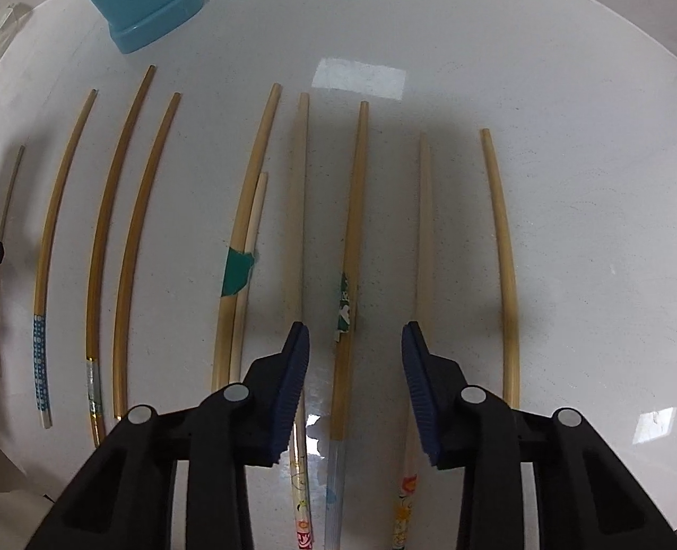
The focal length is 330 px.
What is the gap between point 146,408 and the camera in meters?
0.070

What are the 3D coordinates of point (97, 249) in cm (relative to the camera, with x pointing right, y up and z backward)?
(-13.9, 1.2, -15.0)

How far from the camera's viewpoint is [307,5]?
0.166 meters

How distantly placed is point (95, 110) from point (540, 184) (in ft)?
0.965

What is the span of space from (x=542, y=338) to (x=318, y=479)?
0.426ft

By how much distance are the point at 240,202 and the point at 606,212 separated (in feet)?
0.681

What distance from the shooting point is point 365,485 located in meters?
0.134

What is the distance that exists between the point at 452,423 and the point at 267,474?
0.110 meters

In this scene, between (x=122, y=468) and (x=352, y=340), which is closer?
(x=122, y=468)

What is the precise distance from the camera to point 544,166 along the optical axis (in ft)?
0.487

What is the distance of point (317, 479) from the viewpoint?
135 mm

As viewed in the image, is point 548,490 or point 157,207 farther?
point 157,207

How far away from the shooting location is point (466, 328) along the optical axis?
0.141 metres

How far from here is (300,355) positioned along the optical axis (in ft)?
0.343

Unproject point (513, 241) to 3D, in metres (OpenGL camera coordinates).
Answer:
(0.086, 0.016, -0.145)

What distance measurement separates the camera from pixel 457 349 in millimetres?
140

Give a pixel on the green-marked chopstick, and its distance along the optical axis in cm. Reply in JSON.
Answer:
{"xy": [350, 278], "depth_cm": 14.5}

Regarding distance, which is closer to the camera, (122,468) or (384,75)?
(122,468)
